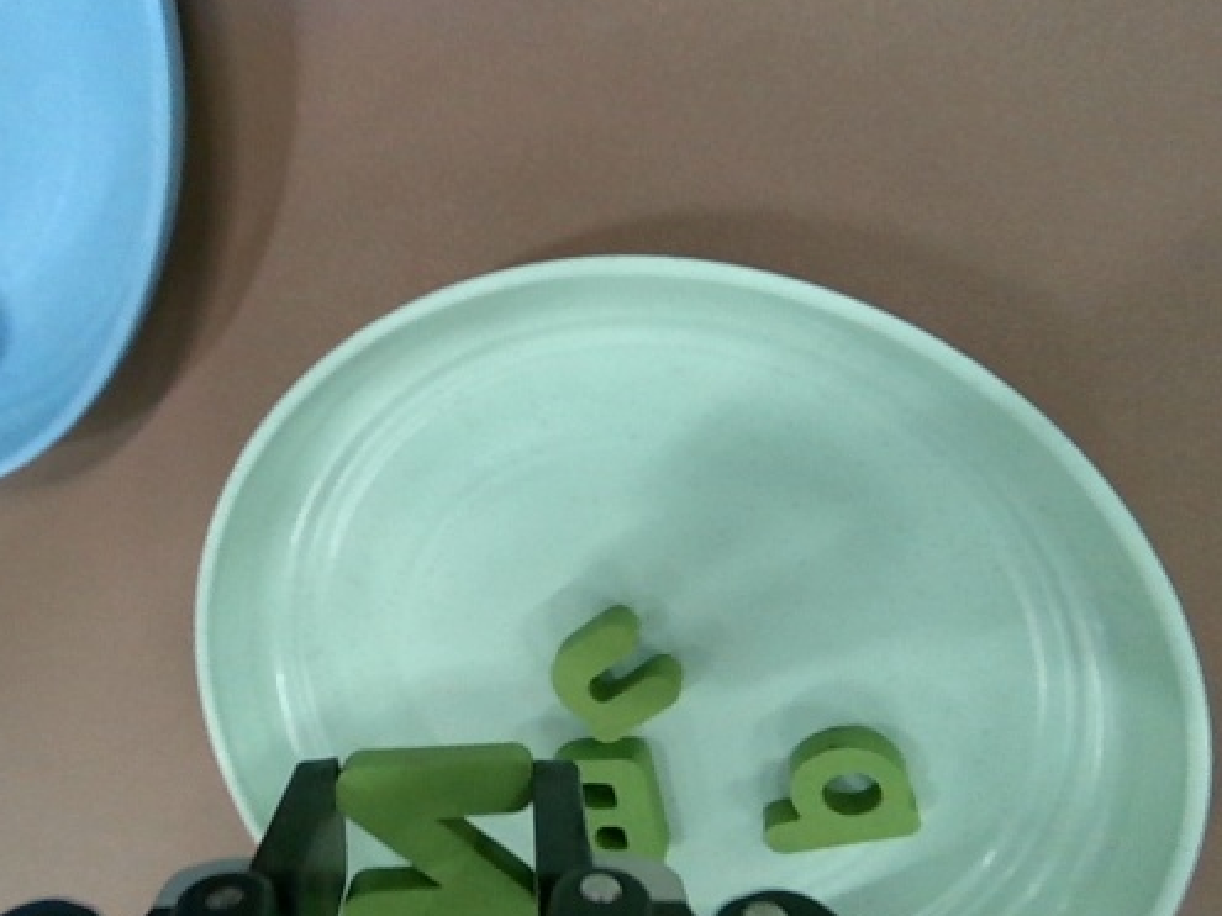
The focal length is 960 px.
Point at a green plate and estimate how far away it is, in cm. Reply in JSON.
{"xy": [699, 635], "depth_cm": 20.3}
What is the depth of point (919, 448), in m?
0.17
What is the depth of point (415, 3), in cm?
18.4
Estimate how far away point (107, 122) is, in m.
0.20
